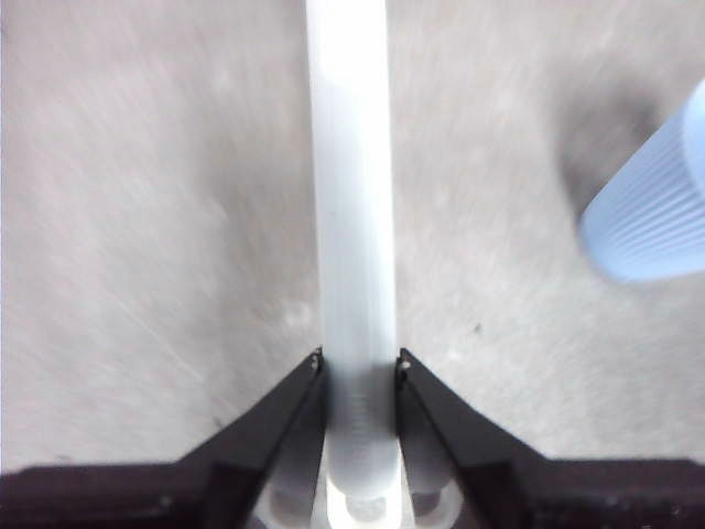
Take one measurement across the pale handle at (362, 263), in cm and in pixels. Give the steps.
Physical span ≈ 1.8 cm
Endpoints: (318, 265), (393, 262)
Span in pixels = √((393 − 318)² + (265 − 262)²) = 75 px
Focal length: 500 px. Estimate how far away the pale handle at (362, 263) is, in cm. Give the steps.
Distance = focal length × physical span ÷ span in pixels = 500 × 1.8 ÷ 75 = 12.0 cm
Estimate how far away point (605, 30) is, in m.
0.333
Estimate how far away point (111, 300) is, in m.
0.260
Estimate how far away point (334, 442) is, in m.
0.120
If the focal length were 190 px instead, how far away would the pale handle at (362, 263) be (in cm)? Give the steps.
Distance = focal length × physical span ÷ span in pixels = 190 × 1.8 ÷ 75 = 4.6 cm
